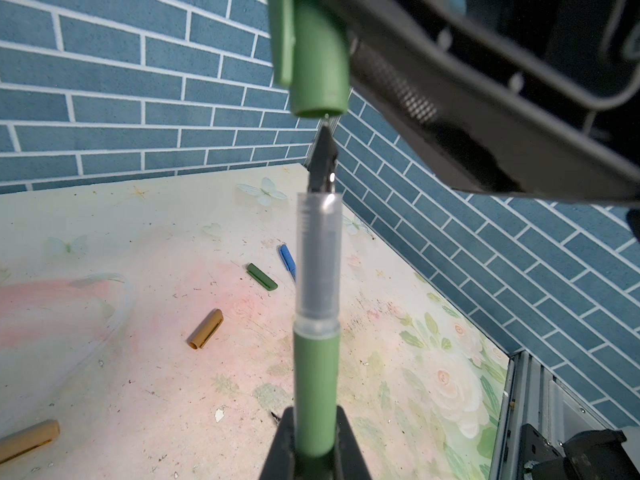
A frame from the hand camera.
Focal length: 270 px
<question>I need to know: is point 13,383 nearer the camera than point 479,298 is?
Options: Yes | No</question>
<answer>Yes</answer>
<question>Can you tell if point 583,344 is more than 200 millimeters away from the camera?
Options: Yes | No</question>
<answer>Yes</answer>
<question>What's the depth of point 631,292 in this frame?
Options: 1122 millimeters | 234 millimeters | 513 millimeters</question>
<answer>513 millimeters</answer>
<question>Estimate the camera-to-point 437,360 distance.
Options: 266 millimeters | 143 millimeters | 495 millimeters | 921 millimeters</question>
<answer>495 millimeters</answer>
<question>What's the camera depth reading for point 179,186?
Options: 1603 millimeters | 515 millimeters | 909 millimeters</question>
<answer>515 millimeters</answer>
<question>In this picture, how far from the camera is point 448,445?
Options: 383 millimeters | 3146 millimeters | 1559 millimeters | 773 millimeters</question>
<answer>383 millimeters</answer>
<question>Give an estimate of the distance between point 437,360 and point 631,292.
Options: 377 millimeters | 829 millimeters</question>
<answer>377 millimeters</answer>
